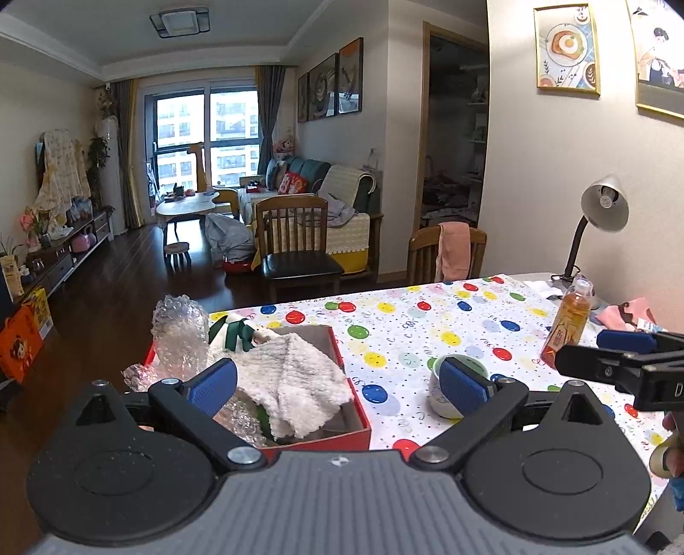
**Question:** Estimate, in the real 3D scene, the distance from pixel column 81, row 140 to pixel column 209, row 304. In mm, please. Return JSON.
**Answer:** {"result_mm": 3081}

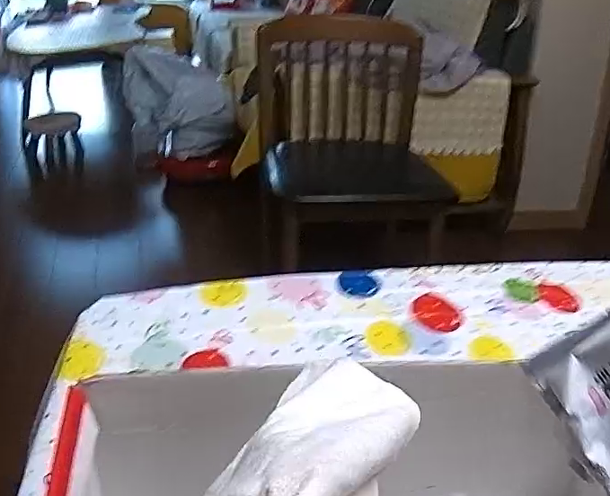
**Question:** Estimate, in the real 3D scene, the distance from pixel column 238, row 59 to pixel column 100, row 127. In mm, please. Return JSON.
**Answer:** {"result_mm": 972}

